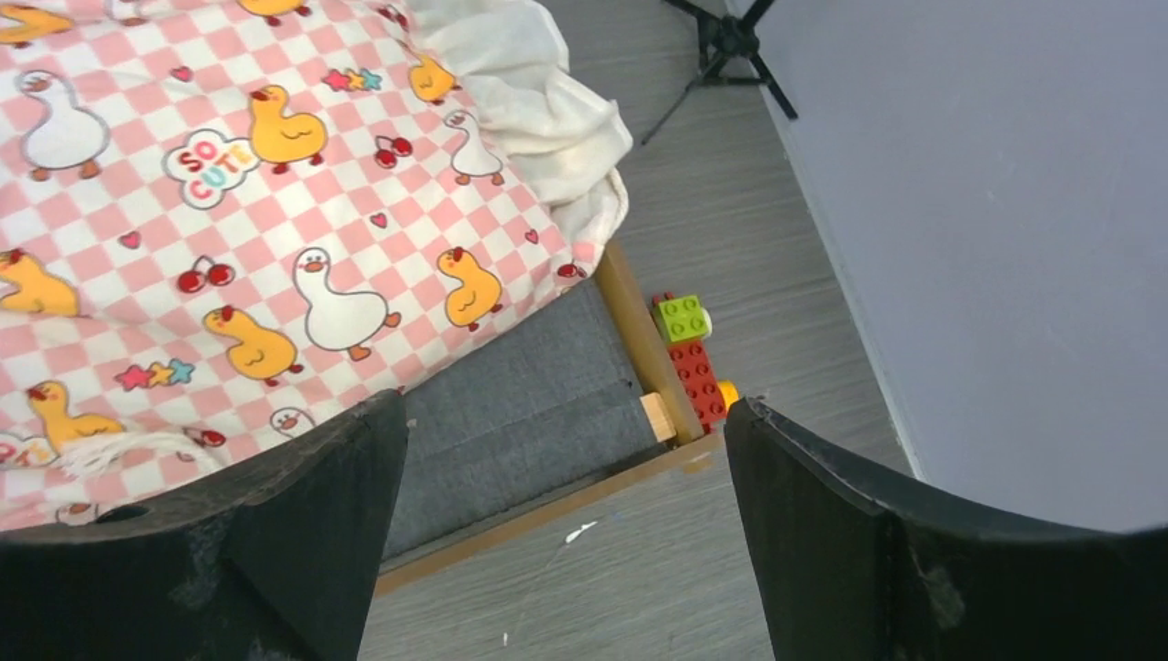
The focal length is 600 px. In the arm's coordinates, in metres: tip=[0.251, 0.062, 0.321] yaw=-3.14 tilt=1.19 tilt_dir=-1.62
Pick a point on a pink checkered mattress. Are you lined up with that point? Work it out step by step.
Pink checkered mattress: at (310, 182)
Spot straight below the gripper: (523, 482)
Error right in the image ≈ -0.115 m
Error up in the image ≈ 0.137 m
Image right, in the arm's axes = (cos(yaw), sin(yaw)) = (cos(-3.14), sin(-3.14)) = (-1.000, -0.002)
Image up, in the arm's axes = (-sin(yaw), cos(yaw)) = (0.002, -1.000)
Move = error right · image right + error up · image up = -0.115 · (-1.000, -0.002) + 0.137 · (0.002, -1.000) = (0.115, -0.137) m
Goal = tip + move = (0.251, 0.062) + (0.115, -0.137) = (0.366, -0.075) m
Distance to move = √(0.115² + (-0.137)²) = 0.179 m
Lined up (within 0.02 m)? 0.179 ≥ 0.02, so no
